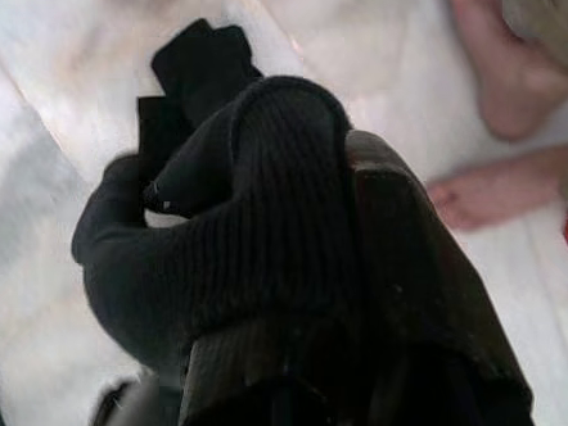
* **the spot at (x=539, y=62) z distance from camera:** 0.625 m.
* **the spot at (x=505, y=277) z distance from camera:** 0.716 m.
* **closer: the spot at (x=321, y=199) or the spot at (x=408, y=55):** The spot at (x=321, y=199).
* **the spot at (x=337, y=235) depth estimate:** 0.062 m.
